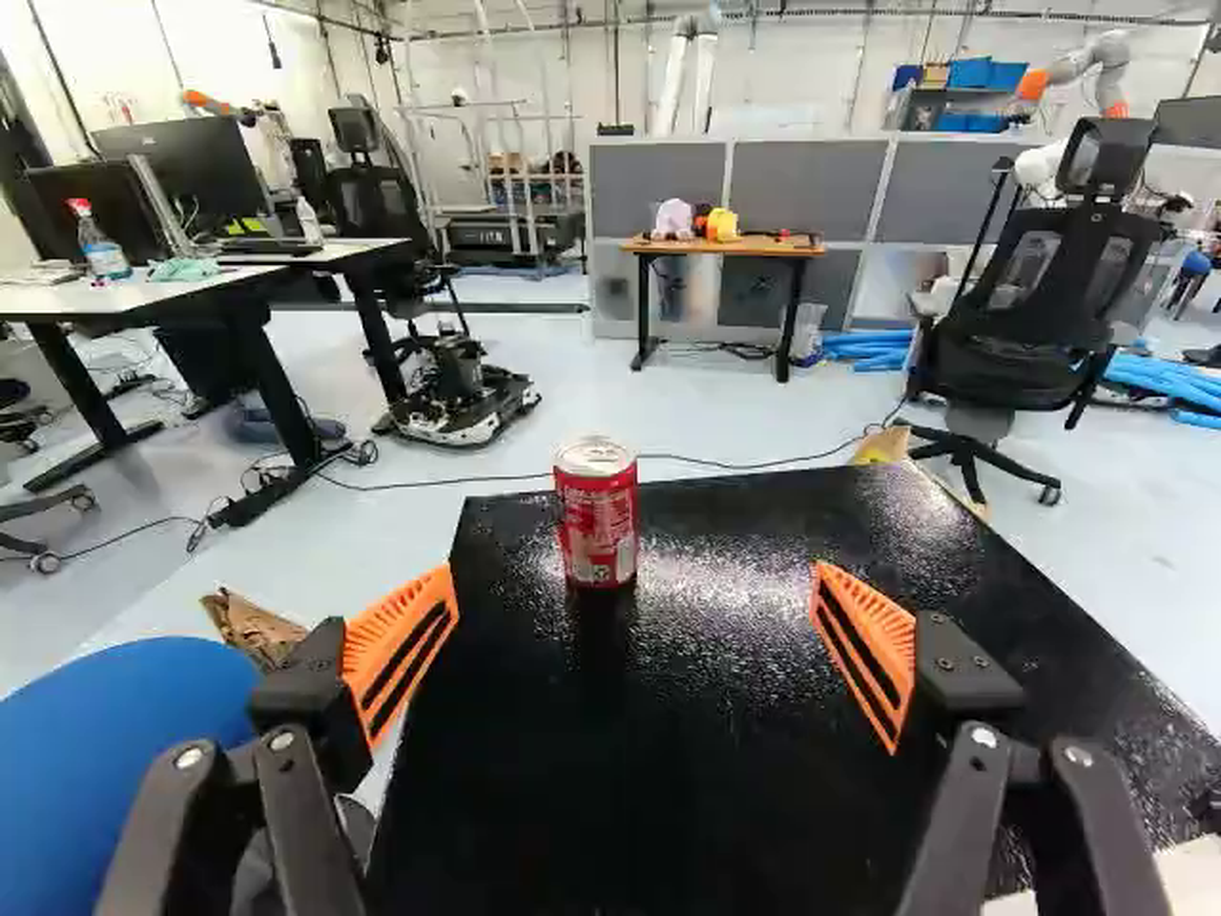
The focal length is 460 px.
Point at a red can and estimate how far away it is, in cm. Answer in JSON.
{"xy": [598, 520], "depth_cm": 30.9}
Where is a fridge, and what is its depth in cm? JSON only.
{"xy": [706, 766], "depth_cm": 24.7}
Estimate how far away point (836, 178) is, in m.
2.543
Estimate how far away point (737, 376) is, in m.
2.730
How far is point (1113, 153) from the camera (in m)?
1.093
